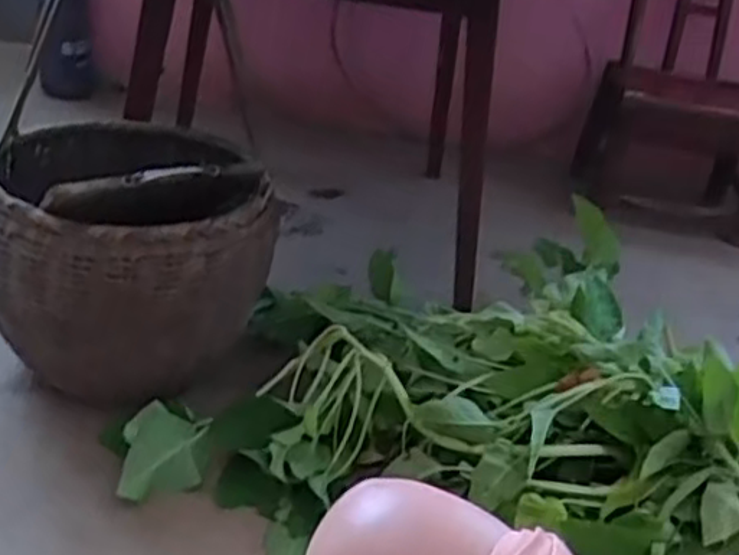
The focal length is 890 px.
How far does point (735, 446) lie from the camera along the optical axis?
1.154 metres

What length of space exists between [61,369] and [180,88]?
831mm

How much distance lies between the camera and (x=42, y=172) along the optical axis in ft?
3.879

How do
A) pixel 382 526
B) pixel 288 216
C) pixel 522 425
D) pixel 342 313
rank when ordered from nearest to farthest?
pixel 382 526 → pixel 522 425 → pixel 342 313 → pixel 288 216

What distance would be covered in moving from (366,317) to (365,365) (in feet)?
0.707

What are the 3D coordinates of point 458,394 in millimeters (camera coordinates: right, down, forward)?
(116, 152, 1163)

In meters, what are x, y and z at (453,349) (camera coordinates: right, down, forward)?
(0.113, 0.097, 1.204)

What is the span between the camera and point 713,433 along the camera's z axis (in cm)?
113.9

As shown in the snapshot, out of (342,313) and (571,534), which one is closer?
(571,534)

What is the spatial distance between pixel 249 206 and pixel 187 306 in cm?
16.2

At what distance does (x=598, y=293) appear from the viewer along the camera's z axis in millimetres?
1290

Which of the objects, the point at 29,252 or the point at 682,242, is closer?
the point at 29,252

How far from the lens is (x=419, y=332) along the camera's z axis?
1262 mm

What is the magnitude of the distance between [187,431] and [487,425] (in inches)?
14.98

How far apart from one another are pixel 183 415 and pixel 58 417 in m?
0.164

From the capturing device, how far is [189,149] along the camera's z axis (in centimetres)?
127.4

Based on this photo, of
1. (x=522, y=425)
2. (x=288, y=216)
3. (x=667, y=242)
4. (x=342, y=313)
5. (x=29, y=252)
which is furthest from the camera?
(x=667, y=242)

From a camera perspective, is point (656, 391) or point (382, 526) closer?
point (382, 526)

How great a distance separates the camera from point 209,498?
110.6 cm

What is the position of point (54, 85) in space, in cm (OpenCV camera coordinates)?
(-72.3, -43.9, 201.1)

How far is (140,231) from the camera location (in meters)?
1.004

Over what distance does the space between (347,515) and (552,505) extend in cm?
66.5

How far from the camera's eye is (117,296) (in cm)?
103.5
